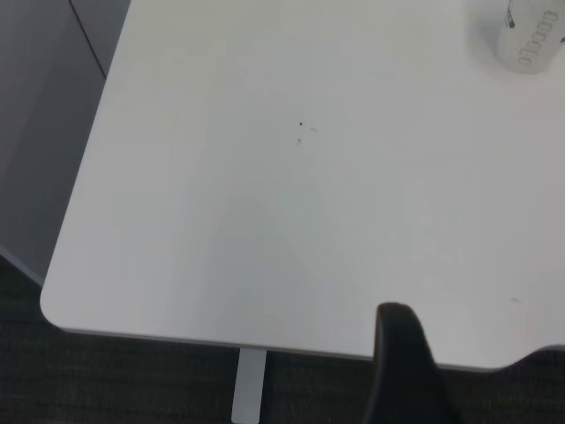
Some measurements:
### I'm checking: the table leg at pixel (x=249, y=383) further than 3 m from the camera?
no

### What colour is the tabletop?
White

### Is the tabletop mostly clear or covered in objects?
Mostly clear

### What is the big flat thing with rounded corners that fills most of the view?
A tabletop

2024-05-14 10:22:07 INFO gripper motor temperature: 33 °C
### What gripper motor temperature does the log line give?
33 °C

